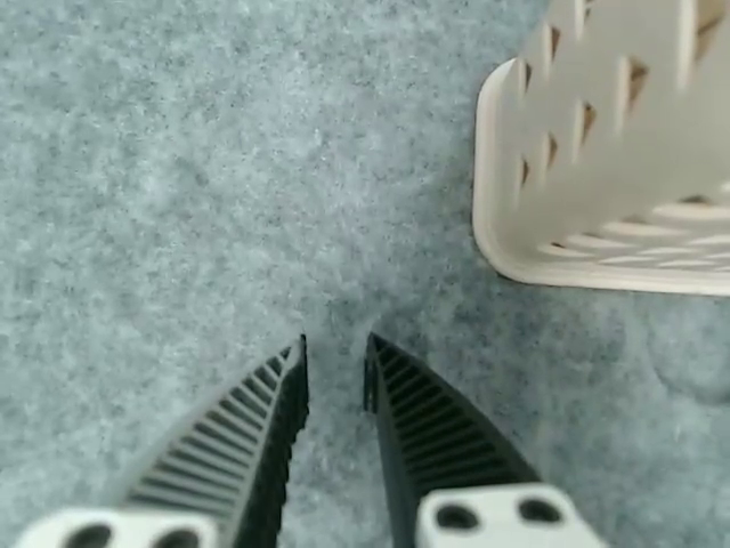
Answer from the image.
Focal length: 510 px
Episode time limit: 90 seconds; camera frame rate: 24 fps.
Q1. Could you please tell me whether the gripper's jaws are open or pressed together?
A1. Slightly open

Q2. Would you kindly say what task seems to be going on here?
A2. Unclear; the empty gripper is near a basket

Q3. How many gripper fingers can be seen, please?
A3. Two

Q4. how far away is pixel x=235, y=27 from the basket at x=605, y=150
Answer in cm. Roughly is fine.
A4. 11 cm

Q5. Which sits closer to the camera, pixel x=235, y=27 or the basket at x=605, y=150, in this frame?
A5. The basket at x=605, y=150

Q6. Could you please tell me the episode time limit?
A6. The episode time limit is 90 seconds.

